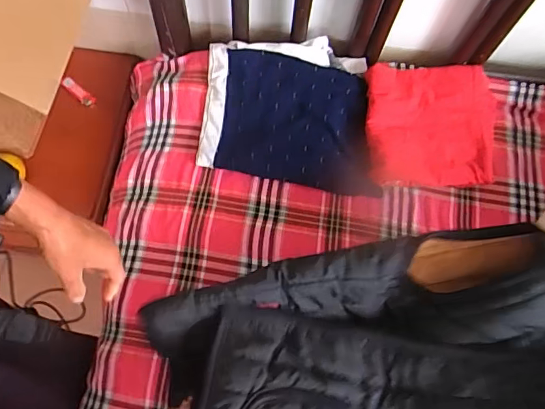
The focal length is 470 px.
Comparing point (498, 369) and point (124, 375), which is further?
point (124, 375)

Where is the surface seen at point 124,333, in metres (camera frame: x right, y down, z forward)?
(-0.212, 0.185, 0.669)

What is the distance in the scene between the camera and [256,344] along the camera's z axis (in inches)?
22.81

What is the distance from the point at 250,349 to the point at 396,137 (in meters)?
0.405

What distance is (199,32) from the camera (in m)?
0.843

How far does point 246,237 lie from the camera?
0.721 metres

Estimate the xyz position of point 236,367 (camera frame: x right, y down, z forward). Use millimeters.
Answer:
(-43, 195, 560)

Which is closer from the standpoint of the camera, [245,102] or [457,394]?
[457,394]

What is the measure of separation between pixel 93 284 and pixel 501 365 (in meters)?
0.660

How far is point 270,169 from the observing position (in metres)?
0.748

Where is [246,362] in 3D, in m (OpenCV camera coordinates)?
(-0.031, 0.191, 0.566)

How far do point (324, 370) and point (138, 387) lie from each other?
0.262 metres

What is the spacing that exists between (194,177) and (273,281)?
0.792 feet

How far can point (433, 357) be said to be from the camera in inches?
22.25

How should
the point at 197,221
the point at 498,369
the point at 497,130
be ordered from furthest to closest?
the point at 497,130, the point at 197,221, the point at 498,369

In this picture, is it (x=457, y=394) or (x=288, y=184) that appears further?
(x=288, y=184)

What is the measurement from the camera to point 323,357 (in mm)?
581

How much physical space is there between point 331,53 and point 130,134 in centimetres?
37.7

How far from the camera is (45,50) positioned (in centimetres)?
68.0

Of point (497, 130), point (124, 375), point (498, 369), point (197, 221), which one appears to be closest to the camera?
point (498, 369)

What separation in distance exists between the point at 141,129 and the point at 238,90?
18.7 cm

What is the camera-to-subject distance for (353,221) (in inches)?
29.20

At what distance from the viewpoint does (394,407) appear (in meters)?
0.563
